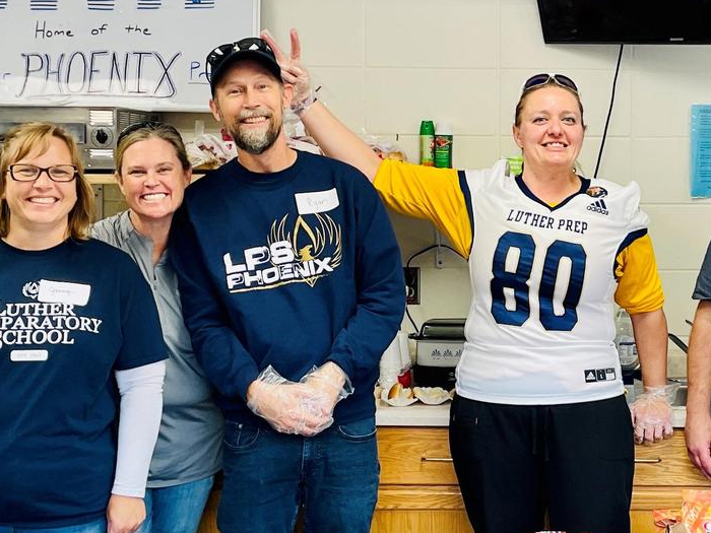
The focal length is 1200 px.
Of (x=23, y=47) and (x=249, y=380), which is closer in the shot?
(x=249, y=380)

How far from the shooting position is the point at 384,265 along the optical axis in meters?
2.78

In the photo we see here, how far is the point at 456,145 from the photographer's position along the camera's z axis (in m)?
3.77

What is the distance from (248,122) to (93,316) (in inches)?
21.8

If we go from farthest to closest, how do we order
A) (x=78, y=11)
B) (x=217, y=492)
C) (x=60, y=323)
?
1. (x=78, y=11)
2. (x=217, y=492)
3. (x=60, y=323)

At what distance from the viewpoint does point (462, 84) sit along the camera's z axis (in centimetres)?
377

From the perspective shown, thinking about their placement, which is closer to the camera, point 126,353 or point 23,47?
point 126,353

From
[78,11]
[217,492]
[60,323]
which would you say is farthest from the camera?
[78,11]

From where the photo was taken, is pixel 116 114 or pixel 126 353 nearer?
pixel 126 353

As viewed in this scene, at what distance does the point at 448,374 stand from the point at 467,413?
481 millimetres

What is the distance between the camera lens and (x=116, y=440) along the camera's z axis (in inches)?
101

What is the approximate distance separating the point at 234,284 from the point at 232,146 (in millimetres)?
777

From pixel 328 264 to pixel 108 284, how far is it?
482mm

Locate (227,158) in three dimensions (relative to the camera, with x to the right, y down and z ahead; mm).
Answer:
(-348, -302, 3489)

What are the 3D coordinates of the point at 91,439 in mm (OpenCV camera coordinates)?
(-505, 340, 2504)

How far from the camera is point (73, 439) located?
2474 millimetres

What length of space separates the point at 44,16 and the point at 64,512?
197 cm

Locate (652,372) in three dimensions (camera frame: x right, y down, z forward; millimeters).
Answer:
(760, 274, 3016)

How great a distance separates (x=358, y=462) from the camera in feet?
9.21

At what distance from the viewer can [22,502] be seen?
2455mm

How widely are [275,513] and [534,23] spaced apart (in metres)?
1.76

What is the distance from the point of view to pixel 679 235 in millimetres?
3672

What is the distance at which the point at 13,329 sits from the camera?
8.10 feet
